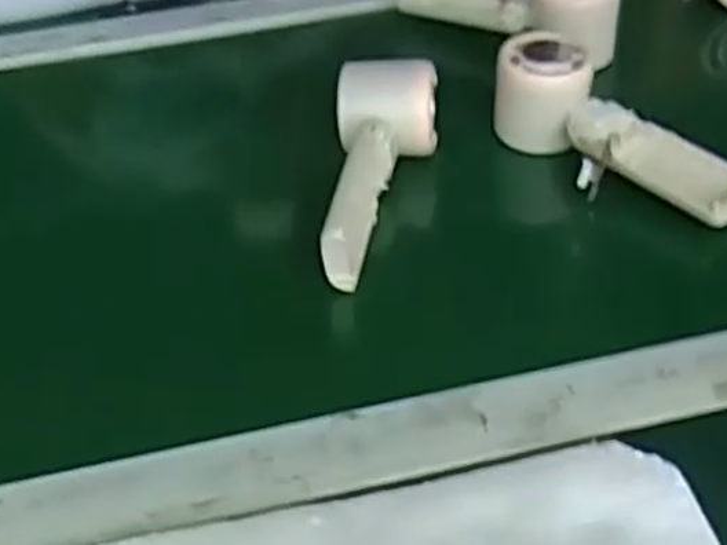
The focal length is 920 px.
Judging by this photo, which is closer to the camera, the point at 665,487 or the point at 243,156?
the point at 665,487

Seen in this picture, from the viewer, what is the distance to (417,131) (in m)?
0.536

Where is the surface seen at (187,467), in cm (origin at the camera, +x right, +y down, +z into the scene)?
(-7.6, 8.4, 39.8)

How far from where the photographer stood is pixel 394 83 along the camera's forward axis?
536mm

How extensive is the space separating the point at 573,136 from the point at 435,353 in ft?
0.486

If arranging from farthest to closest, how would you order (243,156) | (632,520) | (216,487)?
(243,156), (216,487), (632,520)

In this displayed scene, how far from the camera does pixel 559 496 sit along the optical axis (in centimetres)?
36.2

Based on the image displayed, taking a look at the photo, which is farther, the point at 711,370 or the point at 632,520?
the point at 711,370

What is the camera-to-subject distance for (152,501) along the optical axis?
0.386 metres

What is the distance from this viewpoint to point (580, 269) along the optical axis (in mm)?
526

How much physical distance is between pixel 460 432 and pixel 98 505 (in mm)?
157

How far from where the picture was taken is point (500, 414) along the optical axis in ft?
1.331

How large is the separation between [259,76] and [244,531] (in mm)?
473

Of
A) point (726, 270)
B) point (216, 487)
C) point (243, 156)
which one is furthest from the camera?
point (243, 156)

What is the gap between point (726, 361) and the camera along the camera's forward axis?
1.370 ft

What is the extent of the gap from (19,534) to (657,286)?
344mm

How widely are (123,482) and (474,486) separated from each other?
0.492ft

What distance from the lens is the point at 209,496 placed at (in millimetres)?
387

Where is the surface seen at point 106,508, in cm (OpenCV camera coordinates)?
(-10.7, 9.8, 38.4)

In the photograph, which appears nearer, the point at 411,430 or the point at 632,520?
the point at 632,520

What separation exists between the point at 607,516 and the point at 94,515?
0.207 metres

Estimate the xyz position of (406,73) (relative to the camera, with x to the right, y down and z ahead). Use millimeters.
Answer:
(25, -116, 537)

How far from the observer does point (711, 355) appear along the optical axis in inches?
16.53
